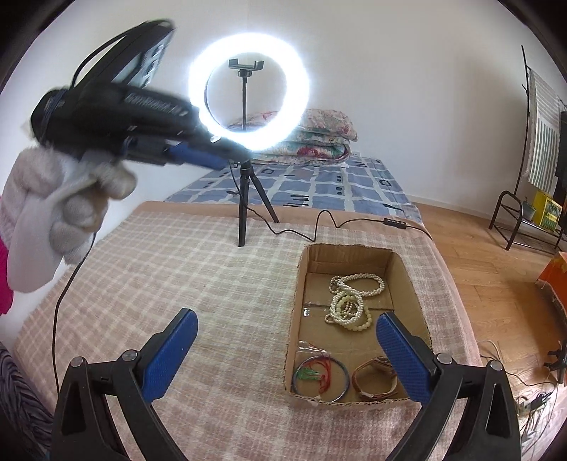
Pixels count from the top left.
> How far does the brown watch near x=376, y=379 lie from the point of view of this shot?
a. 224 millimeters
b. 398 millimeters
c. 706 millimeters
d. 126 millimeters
a
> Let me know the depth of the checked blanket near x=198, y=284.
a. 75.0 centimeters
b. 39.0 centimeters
b
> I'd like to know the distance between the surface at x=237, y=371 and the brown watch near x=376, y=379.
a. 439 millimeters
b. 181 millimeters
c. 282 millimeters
b
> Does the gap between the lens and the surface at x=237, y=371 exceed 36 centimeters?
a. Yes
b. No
b
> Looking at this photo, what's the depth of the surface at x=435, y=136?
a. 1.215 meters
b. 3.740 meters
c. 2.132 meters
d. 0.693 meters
a
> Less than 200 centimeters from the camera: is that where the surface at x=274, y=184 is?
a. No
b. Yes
b
